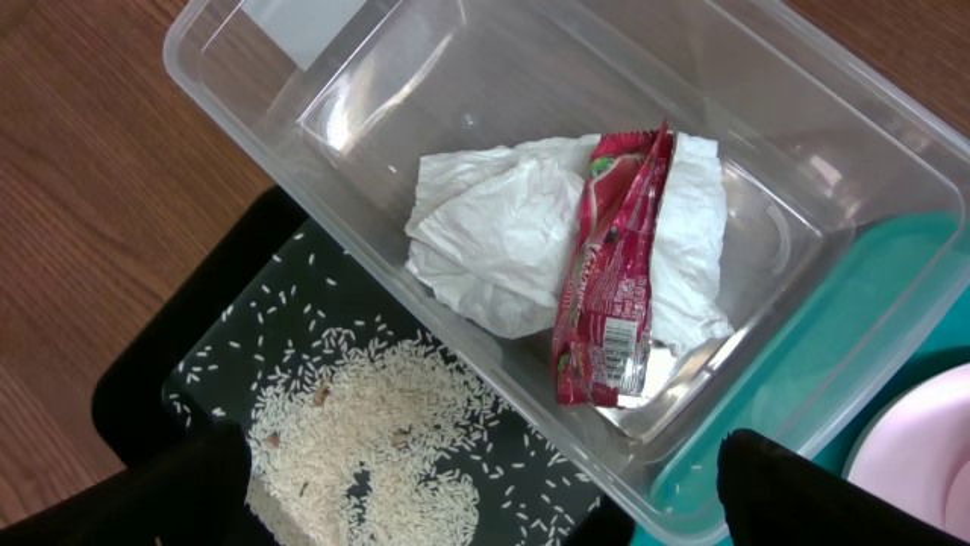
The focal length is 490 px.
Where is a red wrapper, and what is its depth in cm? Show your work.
Pixel: (600, 334)
Edge pixels: (594, 403), (625, 133)
Size in pixels = sqrt((625 - 594)**2 + (403 - 133)**2) = 272 px
Real size ~ 12.6 cm
Depth = focal length * real size / size in pixels = 490 * 12.6 / 272 = 22.7 cm
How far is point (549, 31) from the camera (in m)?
0.304
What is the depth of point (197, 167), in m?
0.331
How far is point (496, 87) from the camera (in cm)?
30.7
